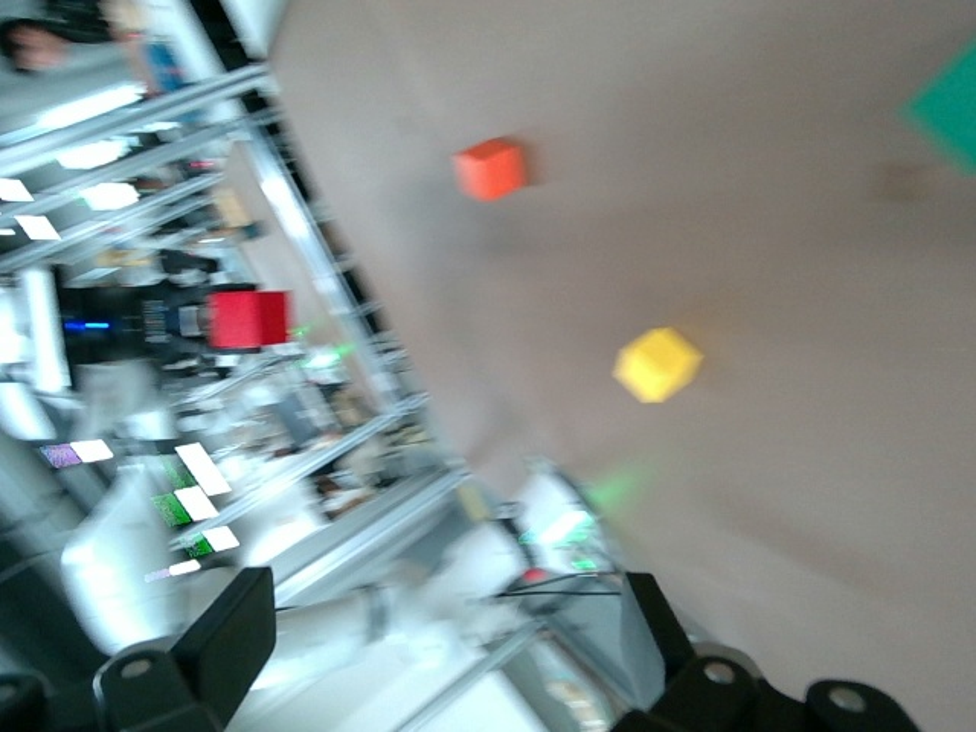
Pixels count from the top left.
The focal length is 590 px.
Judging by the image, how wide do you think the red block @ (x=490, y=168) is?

Probably around 8 centimeters.

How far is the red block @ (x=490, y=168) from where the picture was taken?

The red block @ (x=490, y=168) sits about 67 centimeters away.

